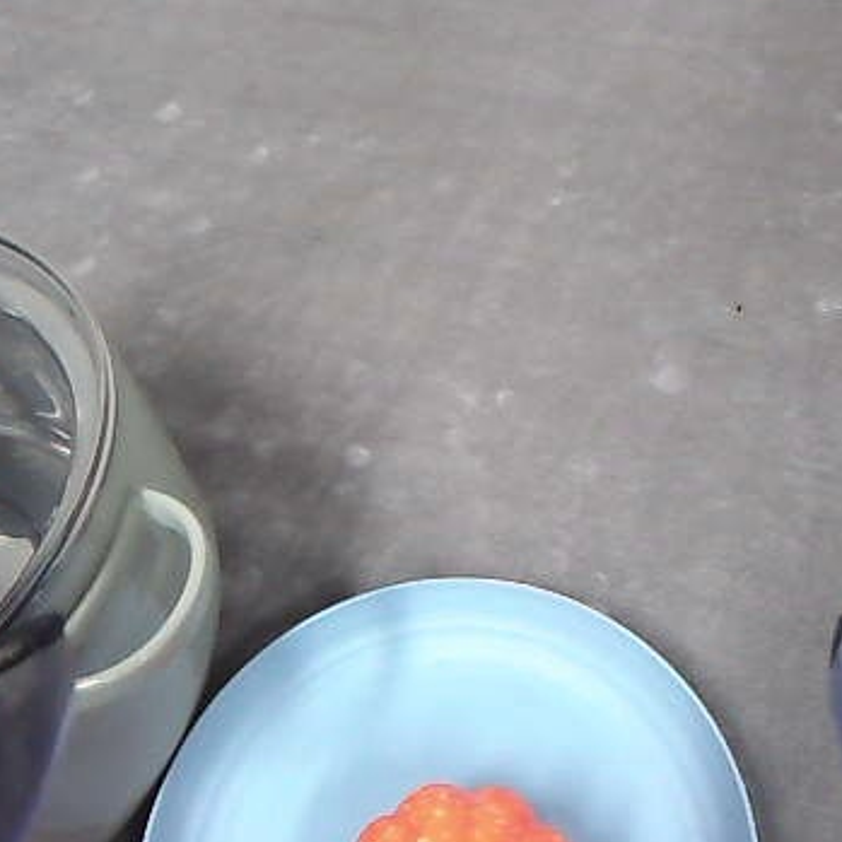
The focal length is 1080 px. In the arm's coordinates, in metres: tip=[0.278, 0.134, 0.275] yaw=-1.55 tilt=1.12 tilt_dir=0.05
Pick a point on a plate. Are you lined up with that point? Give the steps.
Plate: at (630, 729)
Where the gripper would land, going straight down: below the image
Offset right in the image: about 0.047 m
Offset up in the image: about 0.113 m
Image right, in the arm's axes = (cos(yaw), sin(yaw)) = (cos(-1.55), sin(-1.55)) = (0.021, -1.000)
Image up, in the arm's axes = (-sin(yaw), cos(yaw)) = (1.000, 0.021)
Move = offset right * image right + offset up * image up = 0.047 * (0.021, -1.000) + 0.113 * (1.000, 0.021) = (0.114, -0.045) m
Goal = tip + move = (0.278, 0.134) + (0.114, -0.045) = (0.392, 0.089) m
Distance to move = sqrt(0.114^2 + (-0.045)^2) = 0.123 m
Lined up (within 0.02 m)? 0.123 >= 0.02, so no
